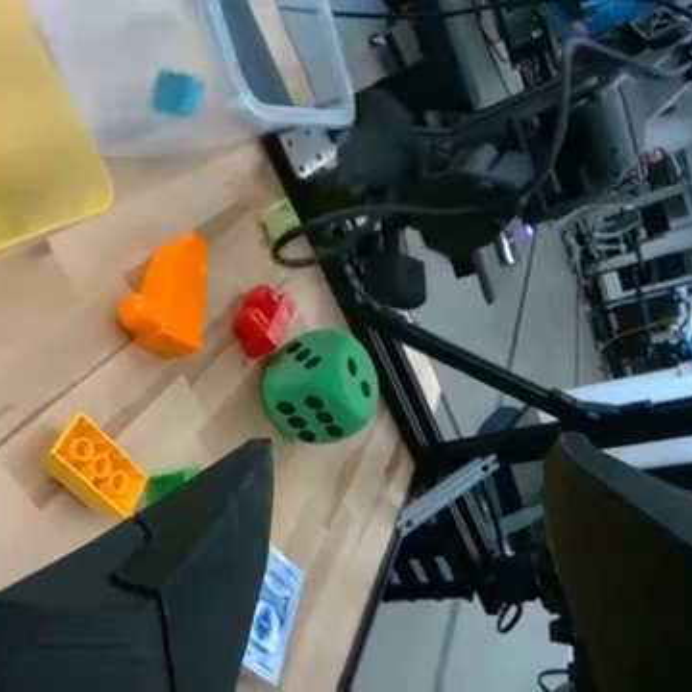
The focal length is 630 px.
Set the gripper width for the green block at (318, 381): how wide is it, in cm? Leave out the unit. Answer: 10.5
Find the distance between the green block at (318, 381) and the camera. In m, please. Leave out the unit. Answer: 0.525
